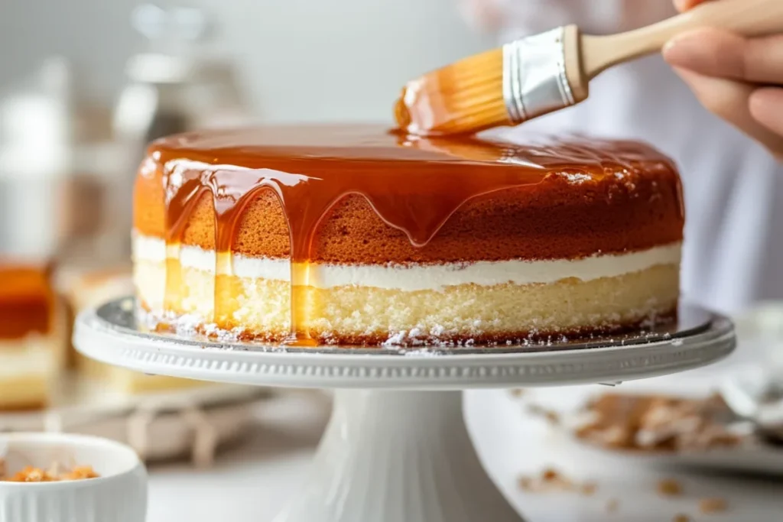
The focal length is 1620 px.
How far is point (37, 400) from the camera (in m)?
0.895
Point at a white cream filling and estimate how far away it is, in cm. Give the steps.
Pixel: (419, 273)
Opposite edges: (133, 254), (677, 261)
Span in the image = sqrt((677 - 133)^2 + (261 - 254)^2) = 544 px
Physical span ≈ 21.2 cm
Distance from the camera = focal length * physical span / span in the image = 1620 * 21.2 / 544 = 63.1 cm
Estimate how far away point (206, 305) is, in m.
0.650
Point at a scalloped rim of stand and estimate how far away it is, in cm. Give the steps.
Pixel: (397, 363)
Opposite edges: (78, 349), (726, 354)
Span in the image = sqrt((726 - 78)^2 + (354 - 349)^2) = 648 px
Physical span ≈ 24.0 cm
Distance from the camera = focal length * physical span / span in the image = 1620 * 24.0 / 648 = 60.0 cm
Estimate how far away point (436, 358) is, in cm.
58.9
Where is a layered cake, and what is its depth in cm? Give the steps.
Pixel: (403, 238)
Opposite edges: (133, 235), (681, 238)
Span in the image = sqrt((681 - 133)^2 + (238 - 235)^2) = 548 px
Physical span ≈ 21.4 cm
Distance from the camera = focal length * physical span / span in the image = 1620 * 21.4 / 548 = 63.3 cm
